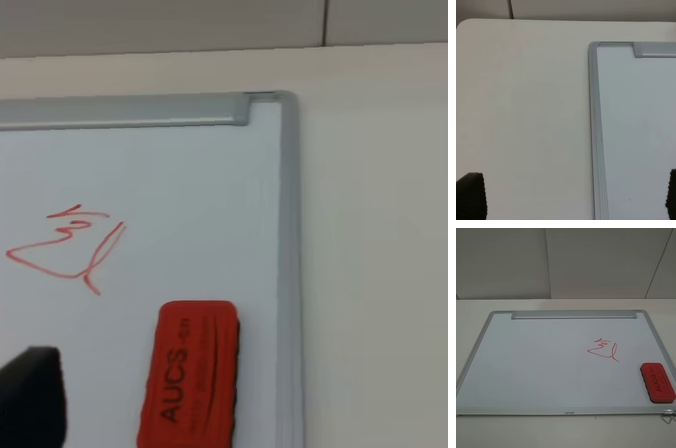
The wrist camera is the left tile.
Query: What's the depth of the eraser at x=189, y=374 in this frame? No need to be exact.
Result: Approx. 375 mm.
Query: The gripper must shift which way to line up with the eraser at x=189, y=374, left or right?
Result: Left.
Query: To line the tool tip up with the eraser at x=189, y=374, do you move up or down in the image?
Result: Down.
